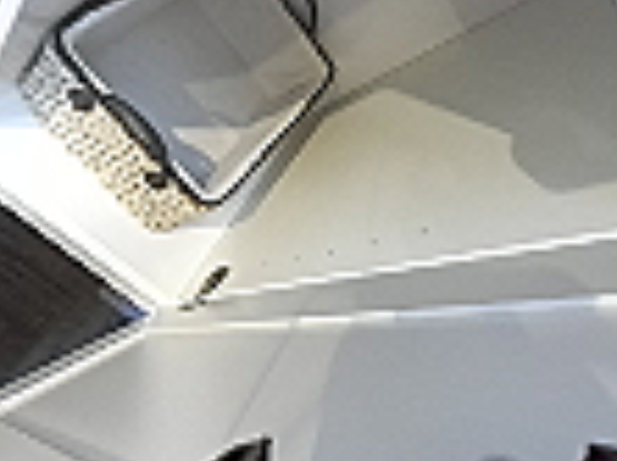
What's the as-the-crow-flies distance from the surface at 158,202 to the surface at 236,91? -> Roughly 26.3 centimeters in a straight line.
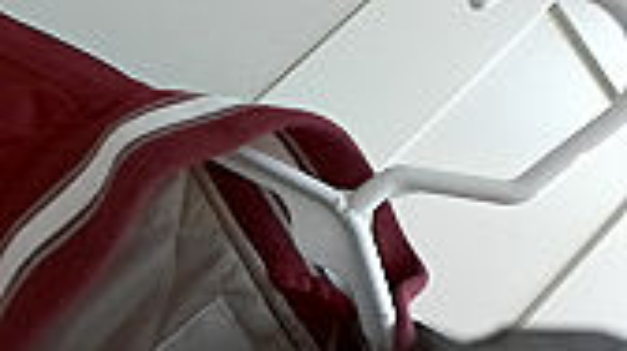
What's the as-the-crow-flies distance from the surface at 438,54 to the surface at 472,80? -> Roughly 4.3 centimeters in a straight line.
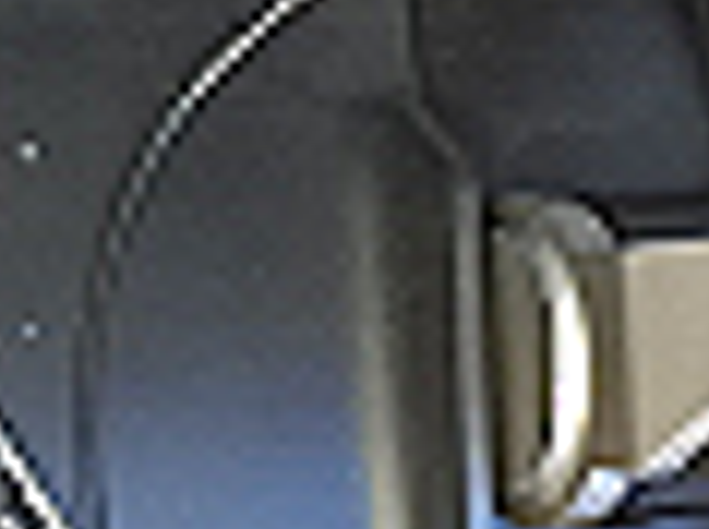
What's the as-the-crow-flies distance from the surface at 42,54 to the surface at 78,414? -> Roughly 13.9 centimeters in a straight line.
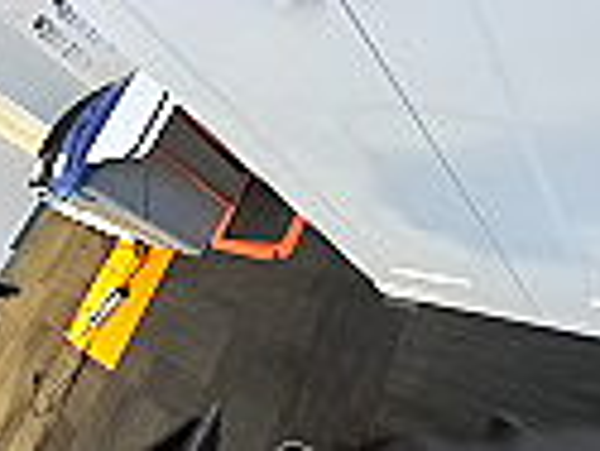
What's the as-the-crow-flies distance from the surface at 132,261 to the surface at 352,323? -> Roughly 129.0 centimeters in a straight line.
